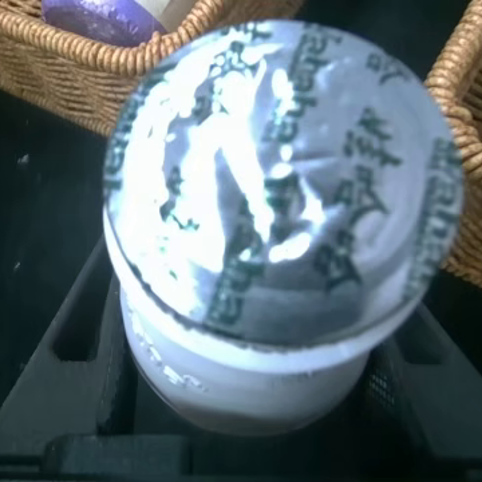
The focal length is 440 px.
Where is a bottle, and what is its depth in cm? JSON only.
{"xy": [284, 188], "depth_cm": 5.2}
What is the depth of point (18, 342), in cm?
18.8
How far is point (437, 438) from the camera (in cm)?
6.7
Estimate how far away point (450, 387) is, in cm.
7.5
